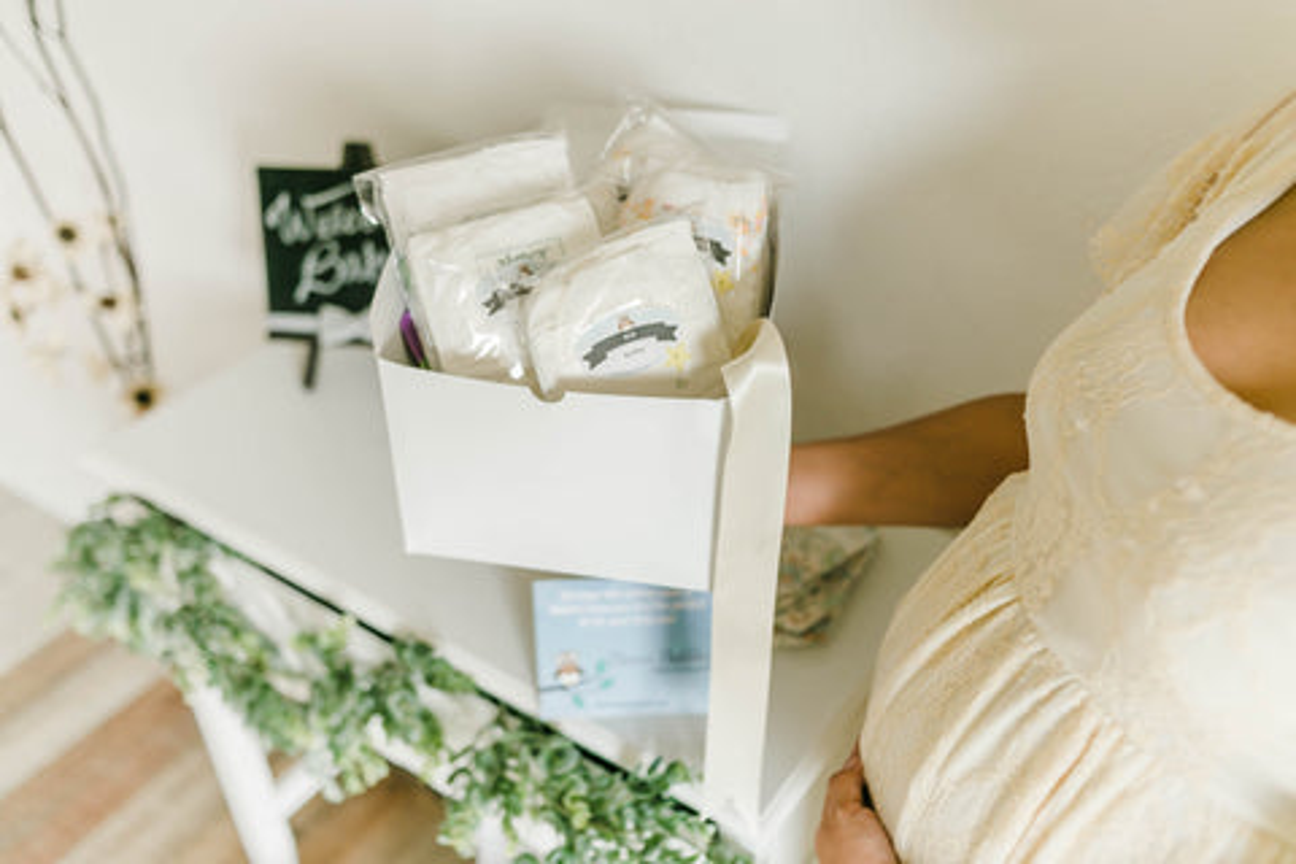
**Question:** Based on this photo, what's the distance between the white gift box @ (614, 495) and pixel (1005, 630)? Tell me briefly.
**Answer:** Best guess: 23.8 centimetres.

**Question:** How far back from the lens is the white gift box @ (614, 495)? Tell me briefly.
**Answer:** Approximately 84.9 centimetres.

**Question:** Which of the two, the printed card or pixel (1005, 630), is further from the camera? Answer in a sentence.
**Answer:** That's the printed card.

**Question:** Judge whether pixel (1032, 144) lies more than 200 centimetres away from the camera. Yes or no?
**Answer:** no

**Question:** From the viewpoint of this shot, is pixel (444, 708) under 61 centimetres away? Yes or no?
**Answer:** no

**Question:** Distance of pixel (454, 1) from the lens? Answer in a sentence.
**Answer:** That's 113.1 centimetres.

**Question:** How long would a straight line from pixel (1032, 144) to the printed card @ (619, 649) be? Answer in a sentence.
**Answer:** That's roughly 43.6 centimetres.

